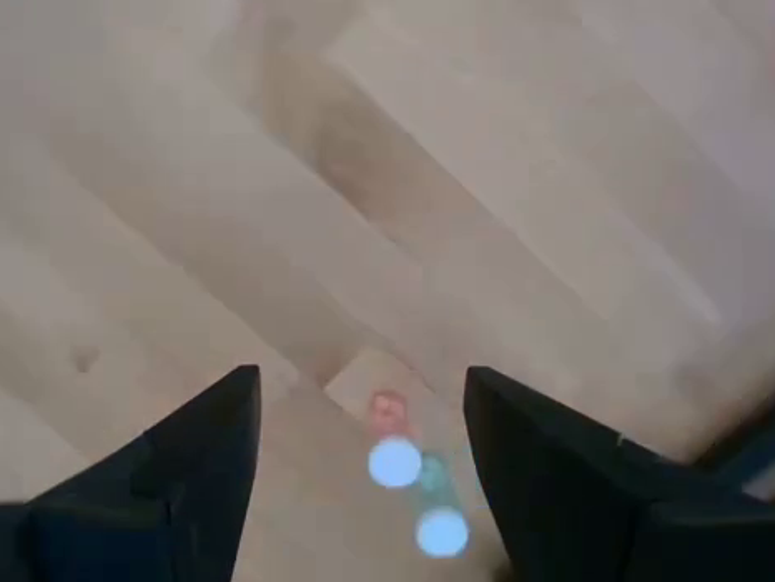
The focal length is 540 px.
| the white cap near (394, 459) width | 2.7 cm |
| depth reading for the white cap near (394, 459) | 27.0 cm |
